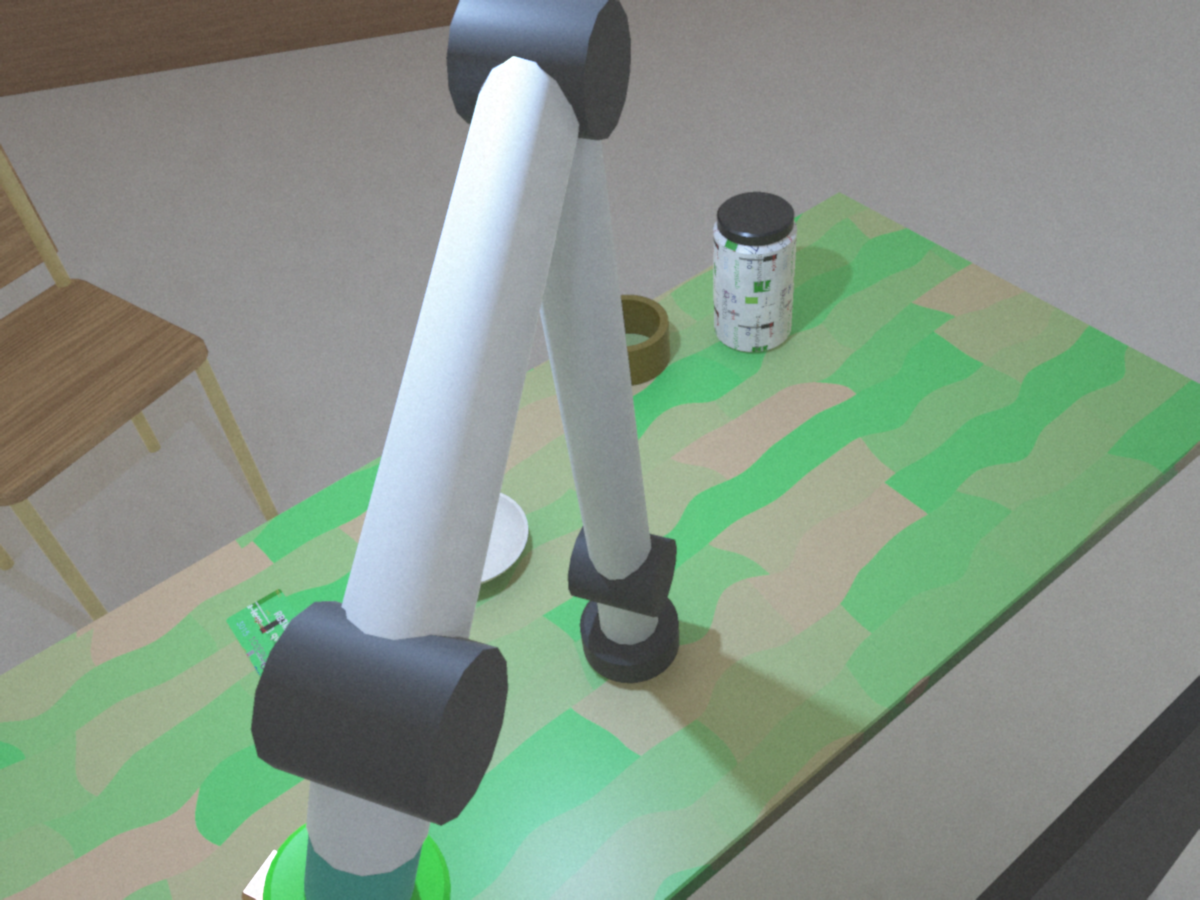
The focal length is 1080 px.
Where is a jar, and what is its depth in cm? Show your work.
Position in the image: (754, 271)
Edge pixels: (755, 192), (755, 351)
Apparent size = 351 - 192 = 159 px
Actual size ≈ 16.4 cm
Distance from the camera = focal length · actual size / apparent size = 1080 · 16.4 / 159 = 111.4 cm
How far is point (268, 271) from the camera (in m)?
2.834
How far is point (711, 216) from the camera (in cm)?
284.3
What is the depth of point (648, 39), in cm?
355.7
